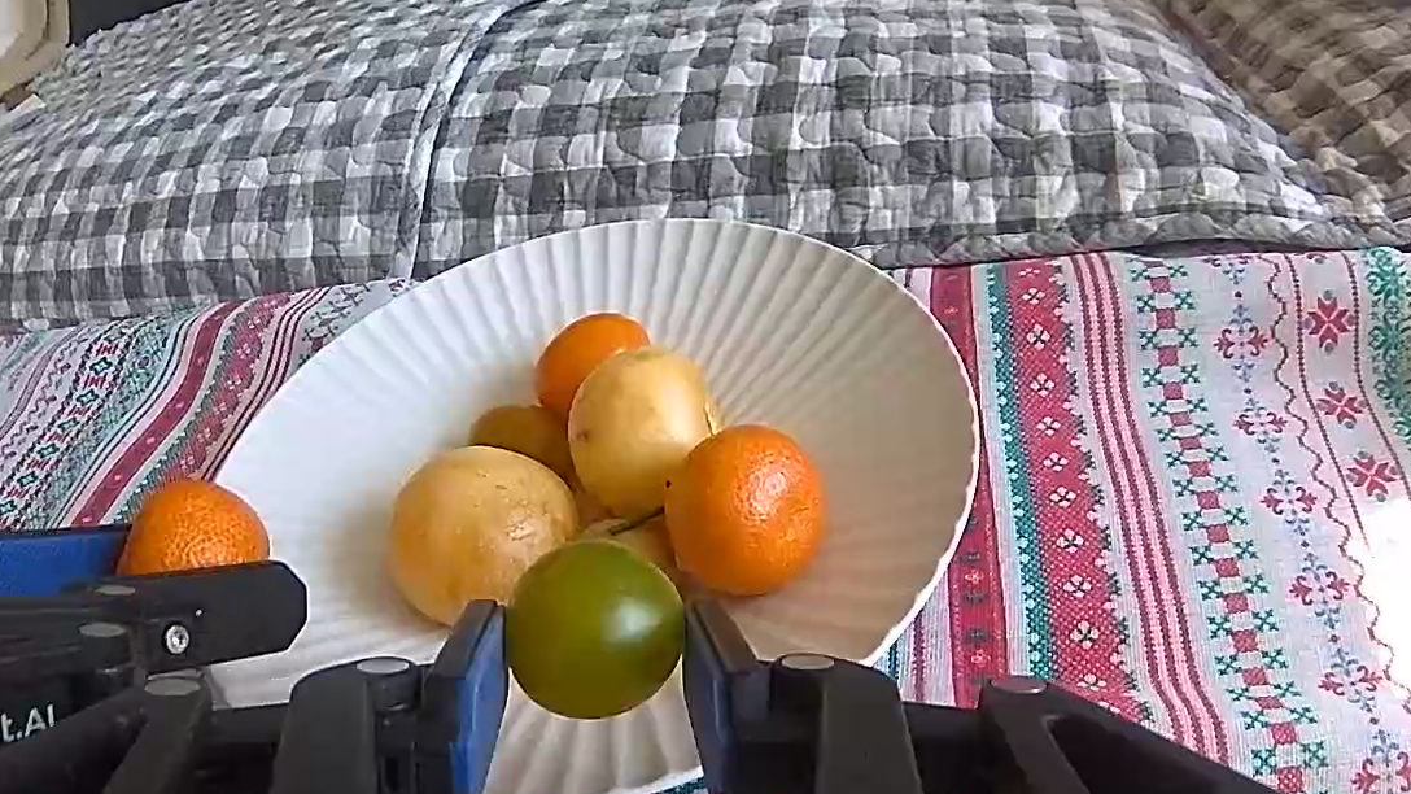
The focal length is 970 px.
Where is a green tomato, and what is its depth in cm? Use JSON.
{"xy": [597, 627], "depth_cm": 13.3}
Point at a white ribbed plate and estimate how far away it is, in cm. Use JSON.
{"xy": [806, 340], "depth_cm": 27.5}
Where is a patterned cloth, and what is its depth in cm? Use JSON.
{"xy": [1237, 527], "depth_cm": 20.8}
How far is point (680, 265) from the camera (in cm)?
30.9
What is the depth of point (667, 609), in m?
0.137
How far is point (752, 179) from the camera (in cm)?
34.7
